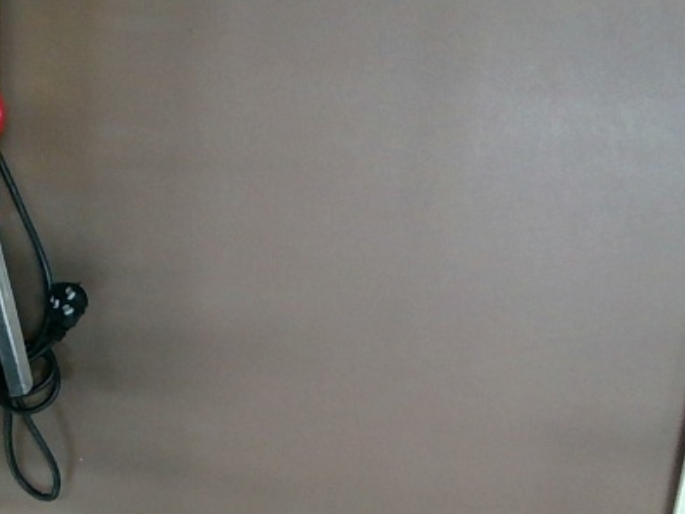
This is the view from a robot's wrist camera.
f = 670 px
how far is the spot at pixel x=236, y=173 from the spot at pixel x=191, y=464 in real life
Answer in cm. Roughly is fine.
About 28 centimetres.

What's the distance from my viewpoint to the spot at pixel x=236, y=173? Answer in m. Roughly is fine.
About 0.60 metres.

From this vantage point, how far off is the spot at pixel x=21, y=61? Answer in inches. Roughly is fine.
About 23 inches.

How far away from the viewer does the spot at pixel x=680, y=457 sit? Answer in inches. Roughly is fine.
About 24 inches.

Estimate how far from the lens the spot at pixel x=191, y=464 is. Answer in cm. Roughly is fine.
About 63 centimetres.

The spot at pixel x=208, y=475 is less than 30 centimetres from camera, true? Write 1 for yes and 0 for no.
0

